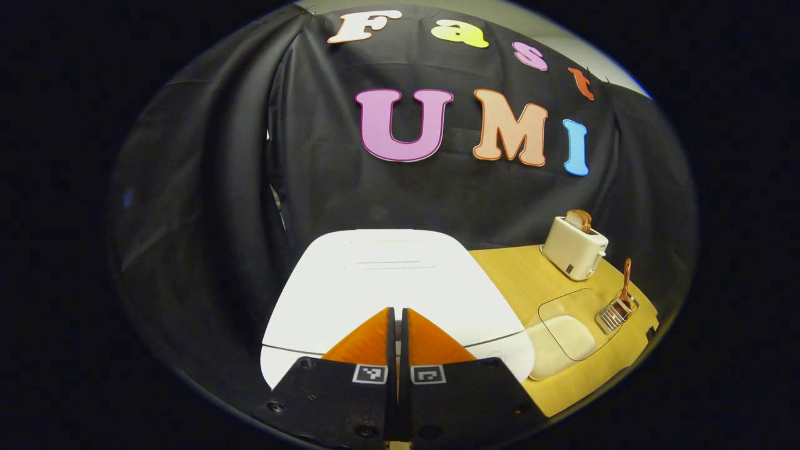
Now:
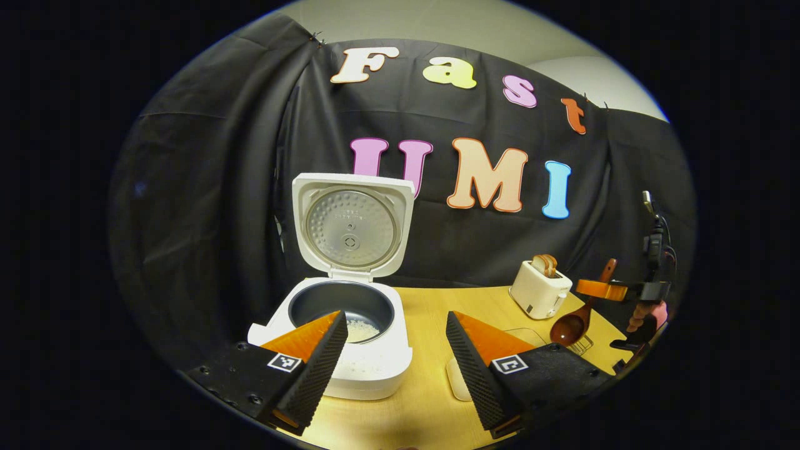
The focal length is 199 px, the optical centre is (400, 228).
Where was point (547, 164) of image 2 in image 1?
[565, 122]
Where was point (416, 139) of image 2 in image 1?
[434, 88]
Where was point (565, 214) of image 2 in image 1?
[585, 171]
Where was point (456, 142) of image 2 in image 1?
[478, 93]
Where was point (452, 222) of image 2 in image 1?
[477, 176]
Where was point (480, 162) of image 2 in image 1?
[504, 114]
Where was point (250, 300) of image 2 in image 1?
[252, 293]
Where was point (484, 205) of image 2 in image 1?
[510, 157]
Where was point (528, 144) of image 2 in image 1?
[546, 102]
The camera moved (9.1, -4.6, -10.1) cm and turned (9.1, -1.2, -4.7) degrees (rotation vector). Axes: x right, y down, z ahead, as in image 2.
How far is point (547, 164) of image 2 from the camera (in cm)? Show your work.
Match in image 1: (565, 122)
Lens distortion: too large to triangulate
Estimated depth ≈ 62.9 cm
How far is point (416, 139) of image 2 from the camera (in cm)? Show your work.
Match in image 1: (434, 88)
Lens distortion: too large to triangulate
Estimated depth ≈ 64.5 cm
